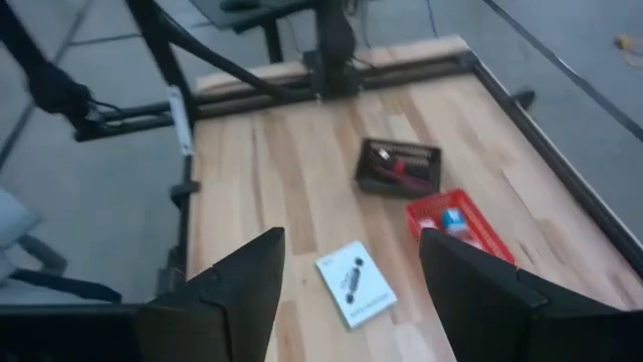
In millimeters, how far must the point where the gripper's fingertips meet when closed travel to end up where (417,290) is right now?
468

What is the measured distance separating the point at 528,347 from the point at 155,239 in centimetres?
175.5

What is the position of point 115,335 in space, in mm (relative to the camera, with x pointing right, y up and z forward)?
(-23, -17, 35)

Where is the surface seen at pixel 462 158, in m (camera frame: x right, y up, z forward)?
(0.294, 0.051, 0.684)

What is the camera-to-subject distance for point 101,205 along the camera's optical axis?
172.2cm

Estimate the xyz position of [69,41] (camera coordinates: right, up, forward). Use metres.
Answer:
(-2.144, 1.193, 2.729)

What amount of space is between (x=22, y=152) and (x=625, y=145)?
3563mm

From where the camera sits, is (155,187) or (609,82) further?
(609,82)

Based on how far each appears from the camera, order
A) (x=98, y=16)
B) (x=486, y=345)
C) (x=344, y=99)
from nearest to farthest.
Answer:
(x=486, y=345)
(x=344, y=99)
(x=98, y=16)

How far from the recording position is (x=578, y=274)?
52.6 cm

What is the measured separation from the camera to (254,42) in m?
2.282

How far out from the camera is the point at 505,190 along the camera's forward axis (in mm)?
630

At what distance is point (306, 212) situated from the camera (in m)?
0.626

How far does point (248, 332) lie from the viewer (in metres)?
0.070

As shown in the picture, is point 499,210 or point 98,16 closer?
point 499,210

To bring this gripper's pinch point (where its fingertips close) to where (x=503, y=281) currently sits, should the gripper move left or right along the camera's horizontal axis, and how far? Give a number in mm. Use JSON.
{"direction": "right", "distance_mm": 27}

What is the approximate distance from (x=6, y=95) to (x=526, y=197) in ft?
10.811

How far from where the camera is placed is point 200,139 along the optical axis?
0.764 meters

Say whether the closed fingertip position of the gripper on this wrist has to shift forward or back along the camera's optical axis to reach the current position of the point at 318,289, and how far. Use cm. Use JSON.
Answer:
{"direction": "forward", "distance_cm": 42.8}

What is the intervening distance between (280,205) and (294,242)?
87 mm

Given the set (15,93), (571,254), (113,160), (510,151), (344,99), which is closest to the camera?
(571,254)

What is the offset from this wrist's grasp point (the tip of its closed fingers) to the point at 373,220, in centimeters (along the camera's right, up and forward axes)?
(8.3, -5.2, 49.8)

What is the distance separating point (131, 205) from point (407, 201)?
1.600 meters

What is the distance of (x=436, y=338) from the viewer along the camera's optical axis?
482 mm

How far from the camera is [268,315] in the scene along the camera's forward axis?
0.285 ft

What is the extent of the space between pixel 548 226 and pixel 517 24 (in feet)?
8.880
